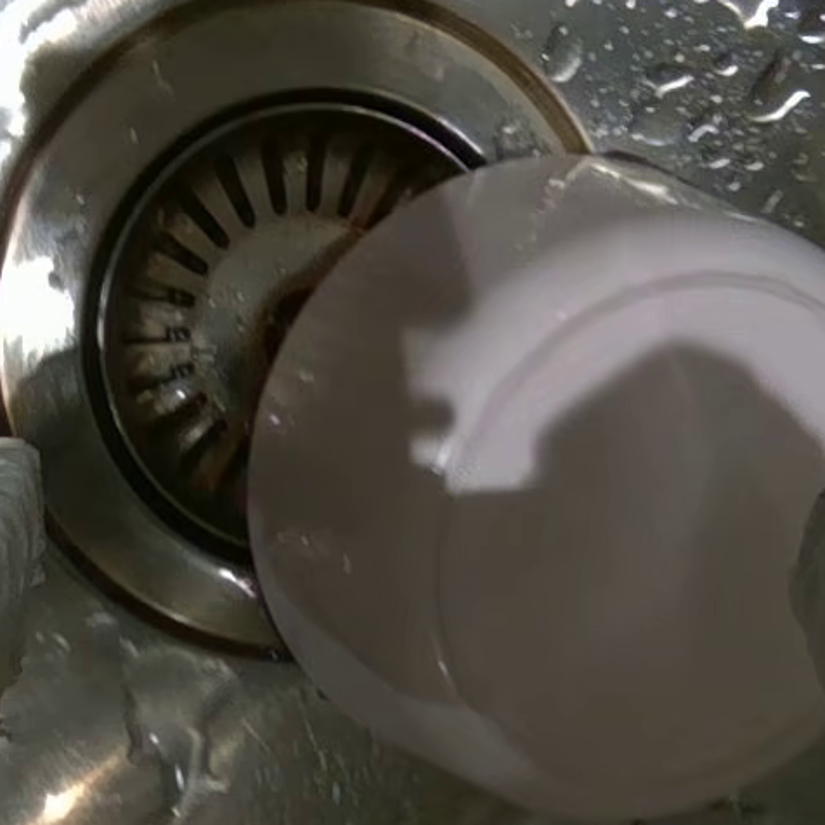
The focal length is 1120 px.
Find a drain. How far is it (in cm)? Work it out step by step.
Pixel: (293, 175)
Edges: (135, 466), (345, 105)
Span in pixels = √((345 - 135)² + (466 - 105)²) = 418 px
True span ≈ 7.4 cm
Distance = focal length × true span / span in pixels = 1120 × 7.4 / 418 = 19.8 cm
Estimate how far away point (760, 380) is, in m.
0.172
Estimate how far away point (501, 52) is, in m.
0.198
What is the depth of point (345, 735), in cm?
22.7
